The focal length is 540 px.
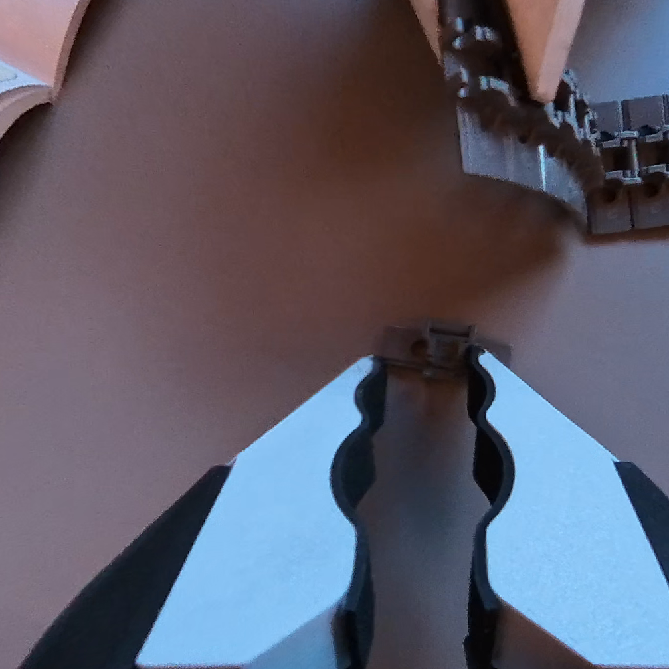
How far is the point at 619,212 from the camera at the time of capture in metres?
0.151

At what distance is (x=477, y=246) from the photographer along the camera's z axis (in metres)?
0.161

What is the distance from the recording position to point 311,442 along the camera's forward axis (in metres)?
0.101

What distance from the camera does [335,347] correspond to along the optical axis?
0.535ft

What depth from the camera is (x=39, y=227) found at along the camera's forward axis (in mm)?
191

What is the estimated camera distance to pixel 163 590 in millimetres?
74

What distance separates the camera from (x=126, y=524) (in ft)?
0.539

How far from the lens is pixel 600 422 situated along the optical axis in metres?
0.141
